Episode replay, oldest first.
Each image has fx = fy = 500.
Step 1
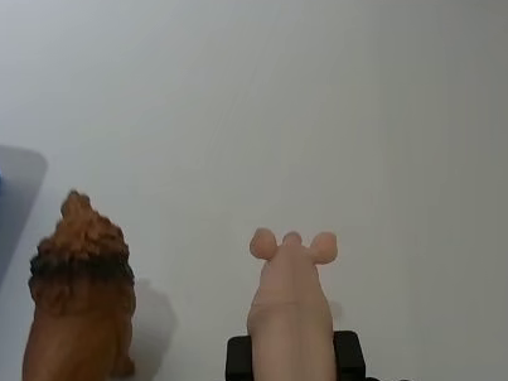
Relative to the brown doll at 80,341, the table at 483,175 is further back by 12 cm.
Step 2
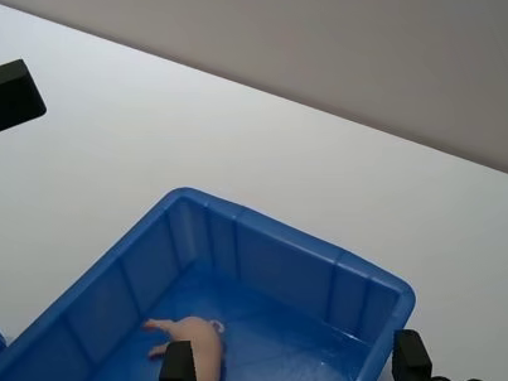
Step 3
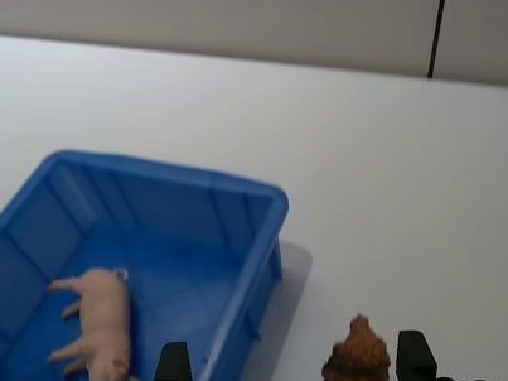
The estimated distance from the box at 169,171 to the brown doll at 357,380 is 18 cm.
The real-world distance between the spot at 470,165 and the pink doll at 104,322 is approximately 30 cm.
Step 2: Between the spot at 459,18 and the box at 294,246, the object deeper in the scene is the spot at 459,18.
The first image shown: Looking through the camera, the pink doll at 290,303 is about 16 cm away.
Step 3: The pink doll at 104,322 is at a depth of 31 cm.
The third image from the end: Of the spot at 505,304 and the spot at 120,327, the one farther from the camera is the spot at 505,304.
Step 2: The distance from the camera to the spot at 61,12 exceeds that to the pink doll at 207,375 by 39 cm.
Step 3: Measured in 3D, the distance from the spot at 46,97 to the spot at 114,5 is 12 cm.
